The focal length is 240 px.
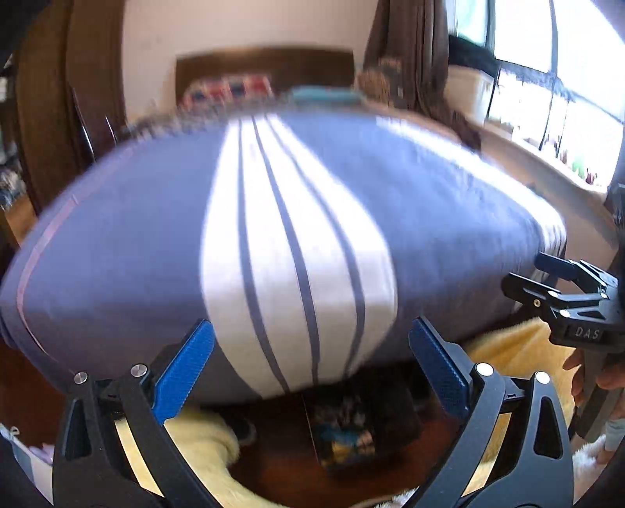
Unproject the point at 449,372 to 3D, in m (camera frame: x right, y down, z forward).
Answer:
(0.049, 0.043, 0.068)

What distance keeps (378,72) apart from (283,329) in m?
1.918

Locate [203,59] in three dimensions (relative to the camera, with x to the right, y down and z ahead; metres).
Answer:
(-0.853, -1.490, 1.273)

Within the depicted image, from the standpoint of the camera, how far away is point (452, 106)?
1.128 meters

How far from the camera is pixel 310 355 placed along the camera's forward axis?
0.269m

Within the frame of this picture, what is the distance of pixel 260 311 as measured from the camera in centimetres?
22.3

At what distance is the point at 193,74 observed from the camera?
1317mm

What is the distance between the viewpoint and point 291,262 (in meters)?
0.237

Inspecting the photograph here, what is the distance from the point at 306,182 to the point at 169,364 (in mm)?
336

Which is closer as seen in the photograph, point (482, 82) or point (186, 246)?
point (186, 246)

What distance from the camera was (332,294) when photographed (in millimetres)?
236

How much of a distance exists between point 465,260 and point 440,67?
60.51 inches

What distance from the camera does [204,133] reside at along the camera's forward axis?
69.8 cm

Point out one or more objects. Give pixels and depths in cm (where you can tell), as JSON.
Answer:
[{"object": "bright window", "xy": [555, 78]}, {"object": "blue-and-white striped cover", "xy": [297, 235], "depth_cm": 26.1}]

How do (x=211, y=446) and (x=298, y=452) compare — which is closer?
(x=211, y=446)

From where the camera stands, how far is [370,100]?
5.161ft

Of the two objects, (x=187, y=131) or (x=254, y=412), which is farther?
(x=187, y=131)

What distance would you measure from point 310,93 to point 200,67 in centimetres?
94.0
